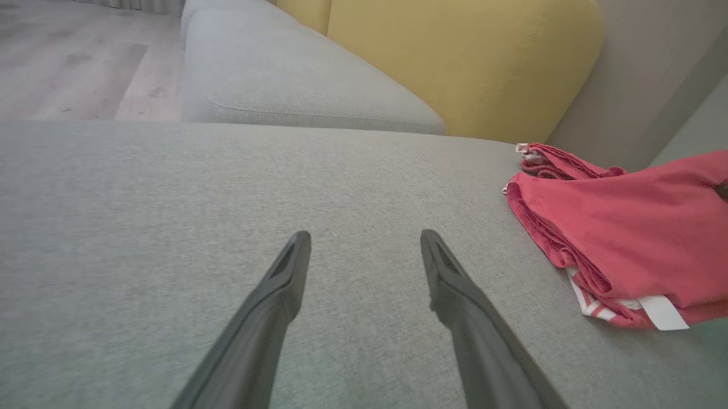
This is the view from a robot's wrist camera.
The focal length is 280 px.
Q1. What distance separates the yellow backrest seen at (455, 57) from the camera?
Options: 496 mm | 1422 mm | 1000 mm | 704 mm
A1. 704 mm

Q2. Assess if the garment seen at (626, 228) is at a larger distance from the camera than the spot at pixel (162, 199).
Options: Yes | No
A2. Yes

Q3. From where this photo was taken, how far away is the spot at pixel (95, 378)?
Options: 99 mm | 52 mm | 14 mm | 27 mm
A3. 99 mm

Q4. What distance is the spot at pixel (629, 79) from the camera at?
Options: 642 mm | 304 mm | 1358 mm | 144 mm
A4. 642 mm

